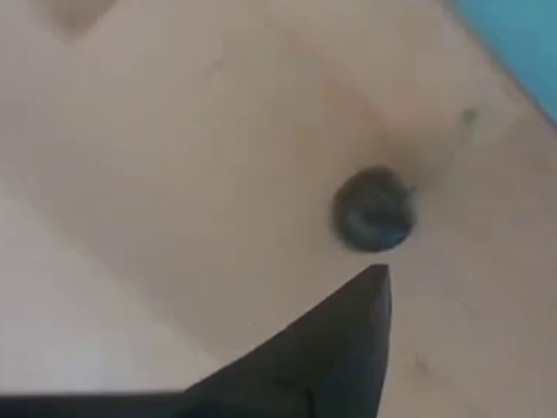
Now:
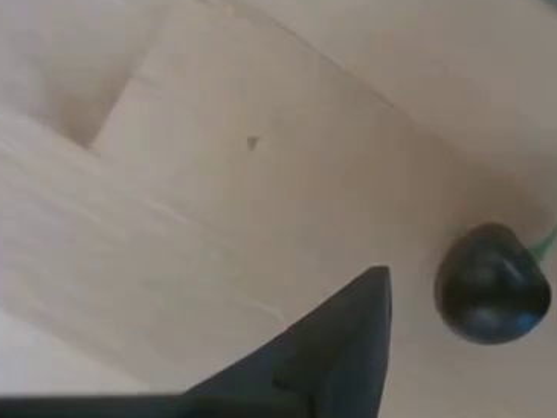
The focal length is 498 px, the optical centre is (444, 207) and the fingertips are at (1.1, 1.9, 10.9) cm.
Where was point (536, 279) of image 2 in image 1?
[404, 208]
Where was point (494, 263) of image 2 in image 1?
[374, 194]
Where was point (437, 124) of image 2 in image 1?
[361, 81]
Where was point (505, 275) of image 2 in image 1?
[382, 202]
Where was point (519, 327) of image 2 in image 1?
[389, 243]
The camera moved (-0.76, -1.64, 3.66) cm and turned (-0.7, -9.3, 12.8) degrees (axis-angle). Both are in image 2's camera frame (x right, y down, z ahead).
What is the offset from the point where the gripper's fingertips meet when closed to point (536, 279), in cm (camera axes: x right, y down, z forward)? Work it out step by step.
Same point in image 1: (404, 208)
Lens distortion: small
With the camera's turn undone = (404, 208) rotated by (0.7, 9.3, -12.8) degrees = (485, 202)
Parallax in y = 202 - 279 = -77 px
Pixels from centre = 202 - 207 = -5 px
Depth = (focal length * move down - pixels from centre * move ahead) / parallax = (498 * (-1.64) - (-5) * 3.66) / (-77) = (-816.72 - (-18.3)) / (-77) = -798.42 / (-77) = 10.4 cm
Right of the camera = (x - centre x) * depth / focal length = (536 - 444) * 10.4 / 498 = 1.9 cm
Down from the camera = (y - centre y) * depth / focal length = (279 - 207) * 10.4 / 498 = 1.5 cm
From the fingertips = (right, down, depth) - fingertips = (1.9, 1.5, 10.4) - (1.1, 1.9, 10.9) = (0.8, -0.4, -0.5) cm
Between the fingers? yes
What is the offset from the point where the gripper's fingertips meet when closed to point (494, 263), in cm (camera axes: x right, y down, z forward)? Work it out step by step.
Same point in image 1: (374, 194)
Lens distortion: small
With the camera's turn undone = (374, 194) rotated by (0.7, 9.3, -12.8) degrees = (453, 195)
Parallax in y = 195 - 263 = -68 px
Pixels from centre = 195 - 207 = -12 px
Depth = (focal length * move down - pixels from centre * move ahead) / parallax = (498 * (-1.64) - (-12) * 3.66) / (-68) = (-816.72 - (-43.92)) / (-68) = -772.8 / (-68) = 11.4 cm
Right of the camera = (x - centre x) * depth / focal length = (494 - 444) * 11.4 / 498 = 1.1 cm
Down from the camera = (y - centre y) * depth / focal length = (263 - 207) * 11.4 / 498 = 1.3 cm
From the fingertips = (right, down, depth) - fingertips = (1.1, 1.3, 11.4) - (1.1, 1.9, 10.9) = (0.0, -0.6, 0.5) cm
Between the fingers? maybe
